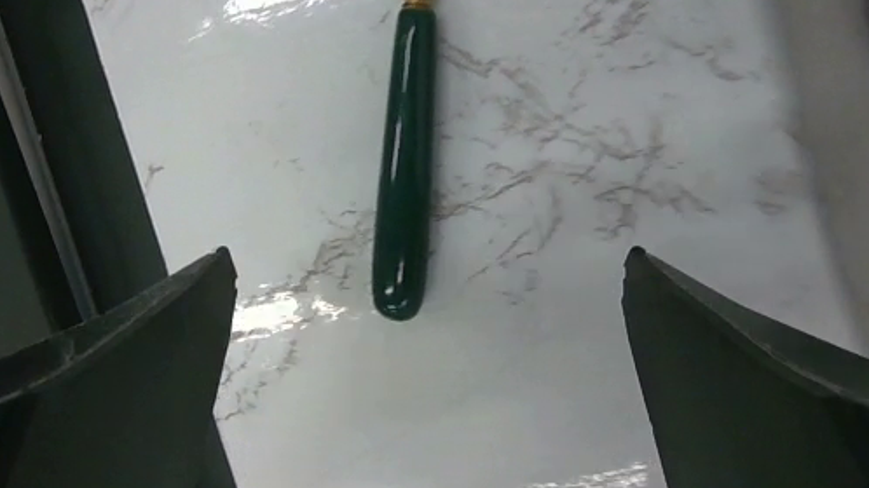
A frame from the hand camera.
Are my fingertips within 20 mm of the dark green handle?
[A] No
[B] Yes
A
